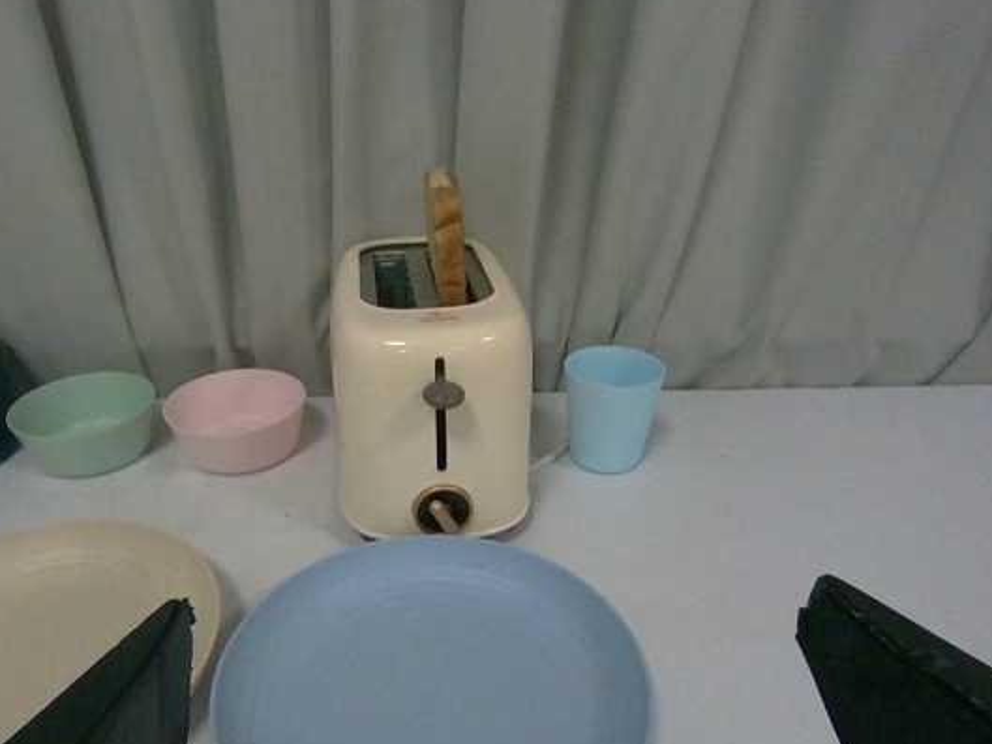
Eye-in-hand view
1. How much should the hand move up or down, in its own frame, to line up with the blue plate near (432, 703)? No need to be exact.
26 cm down
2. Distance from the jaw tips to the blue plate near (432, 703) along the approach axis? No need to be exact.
20 cm
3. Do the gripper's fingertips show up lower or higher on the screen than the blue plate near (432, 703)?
higher
